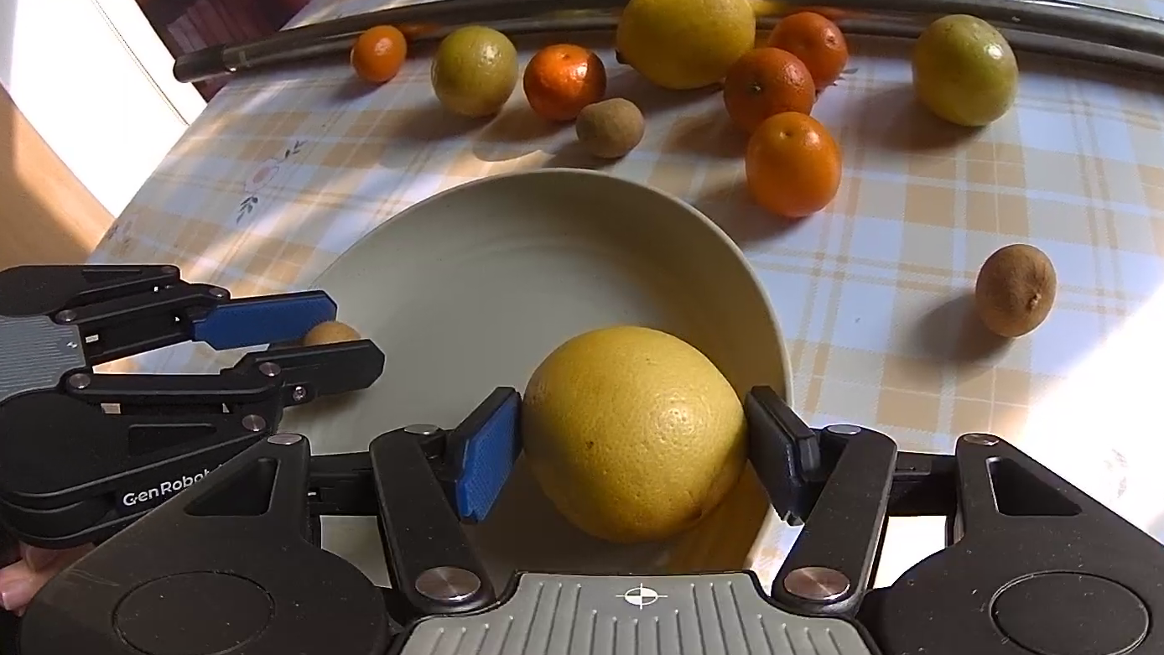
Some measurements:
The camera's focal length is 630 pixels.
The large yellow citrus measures 45 mm across.
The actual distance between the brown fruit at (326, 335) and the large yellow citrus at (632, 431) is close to 144 mm.
